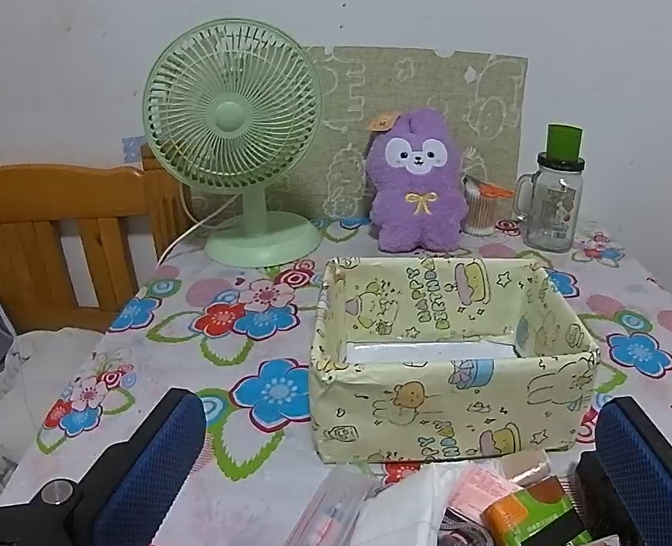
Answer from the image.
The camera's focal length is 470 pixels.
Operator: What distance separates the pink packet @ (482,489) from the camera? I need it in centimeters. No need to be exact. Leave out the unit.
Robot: 28
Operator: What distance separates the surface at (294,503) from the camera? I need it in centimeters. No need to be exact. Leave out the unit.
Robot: 30
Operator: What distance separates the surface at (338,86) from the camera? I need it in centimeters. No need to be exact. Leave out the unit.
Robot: 70
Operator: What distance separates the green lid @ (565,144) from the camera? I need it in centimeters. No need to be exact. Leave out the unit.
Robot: 59
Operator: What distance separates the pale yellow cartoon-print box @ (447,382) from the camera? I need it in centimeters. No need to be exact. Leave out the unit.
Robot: 28
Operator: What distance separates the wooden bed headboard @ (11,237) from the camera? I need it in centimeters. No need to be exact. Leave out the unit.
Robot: 80
